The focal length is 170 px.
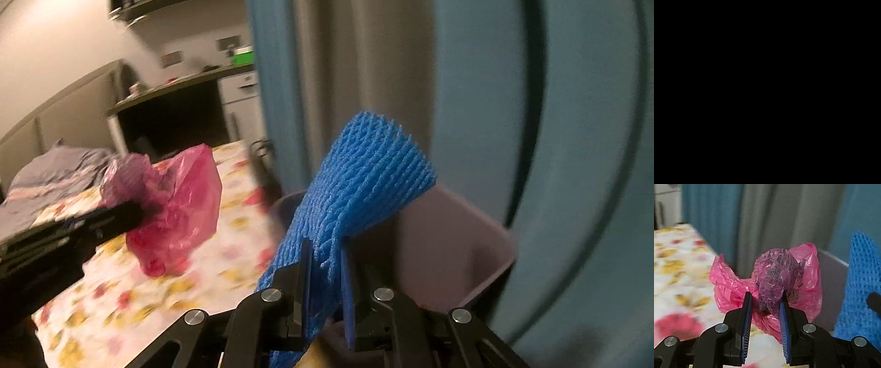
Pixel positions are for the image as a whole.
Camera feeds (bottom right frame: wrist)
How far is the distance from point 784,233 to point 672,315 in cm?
36.8

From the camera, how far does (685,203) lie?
1000 millimetres

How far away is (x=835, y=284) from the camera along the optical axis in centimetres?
44.9

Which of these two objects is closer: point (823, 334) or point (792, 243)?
point (823, 334)

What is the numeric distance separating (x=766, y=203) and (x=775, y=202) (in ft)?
0.082

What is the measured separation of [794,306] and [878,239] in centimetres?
31.9

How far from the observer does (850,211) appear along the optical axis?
1.134 ft

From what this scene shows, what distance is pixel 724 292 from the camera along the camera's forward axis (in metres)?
0.135

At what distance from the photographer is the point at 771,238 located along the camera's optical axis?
502mm

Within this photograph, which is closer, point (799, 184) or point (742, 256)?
point (799, 184)

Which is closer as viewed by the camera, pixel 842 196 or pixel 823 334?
pixel 823 334

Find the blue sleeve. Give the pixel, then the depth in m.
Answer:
[864,284], 0.176 m

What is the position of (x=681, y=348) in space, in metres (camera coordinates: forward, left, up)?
(0.068, 0.041, -0.036)

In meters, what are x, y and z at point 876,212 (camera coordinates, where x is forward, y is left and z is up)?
(0.296, -0.245, 0.134)

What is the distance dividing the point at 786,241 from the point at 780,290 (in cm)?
39.5

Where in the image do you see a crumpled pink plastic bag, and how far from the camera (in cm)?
(781, 279), 11.5 cm

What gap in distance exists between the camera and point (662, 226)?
1127 mm

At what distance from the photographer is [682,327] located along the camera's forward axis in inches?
9.79

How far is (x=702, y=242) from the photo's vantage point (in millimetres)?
458
